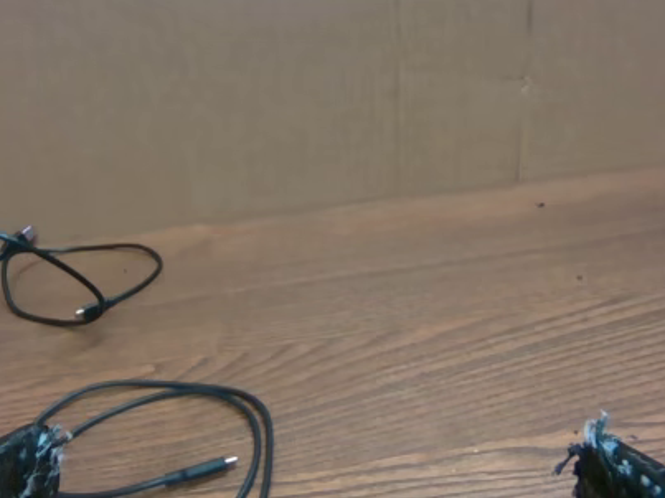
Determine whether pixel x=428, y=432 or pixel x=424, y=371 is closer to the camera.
pixel x=428, y=432
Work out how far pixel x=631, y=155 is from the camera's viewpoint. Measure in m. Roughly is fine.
0.66
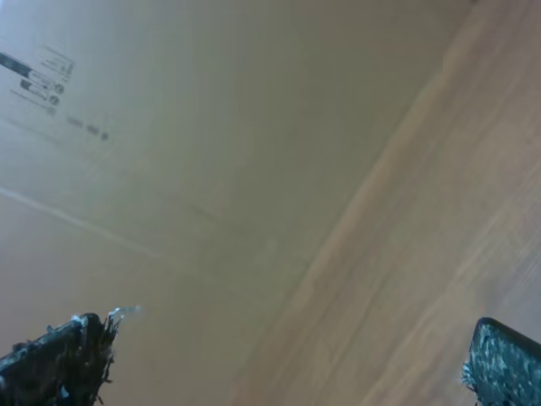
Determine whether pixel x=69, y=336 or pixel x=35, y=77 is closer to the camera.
pixel x=69, y=336
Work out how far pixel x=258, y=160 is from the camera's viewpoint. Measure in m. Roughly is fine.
0.78
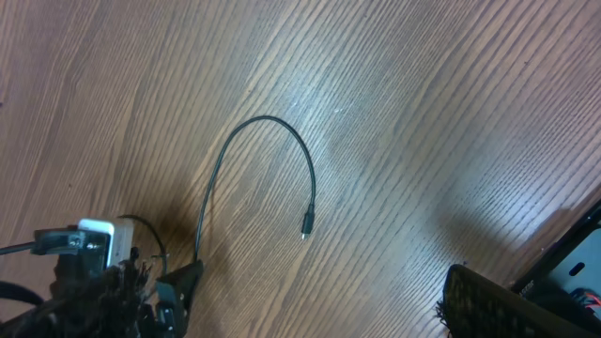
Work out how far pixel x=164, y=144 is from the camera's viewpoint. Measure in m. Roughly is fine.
0.38
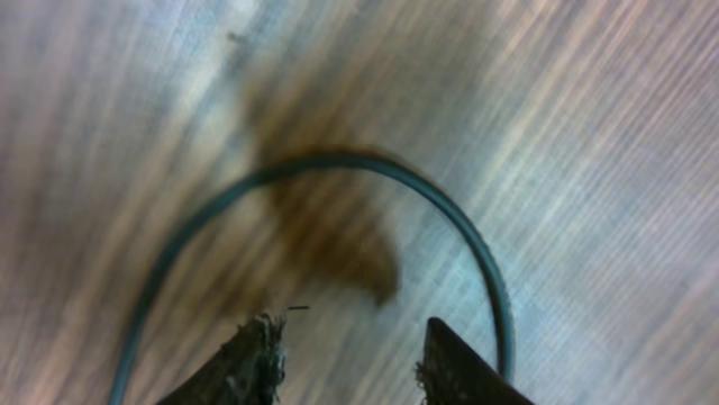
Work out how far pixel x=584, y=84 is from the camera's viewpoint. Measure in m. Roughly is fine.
0.10
